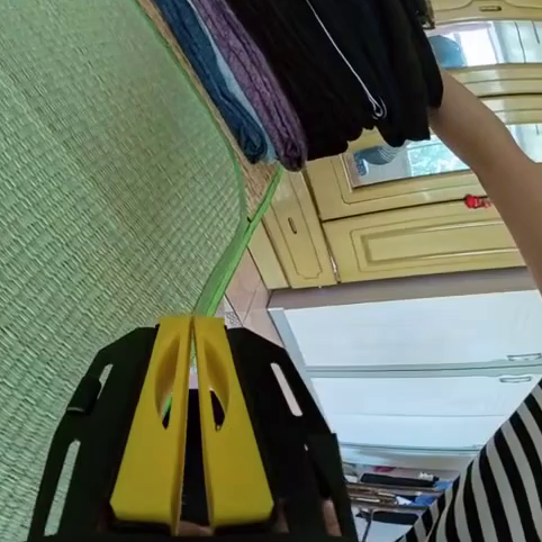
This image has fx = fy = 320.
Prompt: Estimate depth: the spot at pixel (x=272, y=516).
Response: It's 56 mm away.

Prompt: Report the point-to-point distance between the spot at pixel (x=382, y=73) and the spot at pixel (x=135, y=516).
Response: Close to 877 mm.

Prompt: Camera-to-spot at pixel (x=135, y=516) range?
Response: It's about 49 mm away.

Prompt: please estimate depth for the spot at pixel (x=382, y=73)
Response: Roughly 681 mm from the viewpoint.

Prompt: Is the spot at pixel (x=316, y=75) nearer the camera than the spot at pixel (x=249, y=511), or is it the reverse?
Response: Closer: the spot at pixel (x=249, y=511)

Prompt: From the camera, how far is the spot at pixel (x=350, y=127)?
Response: 836 mm, roughly.

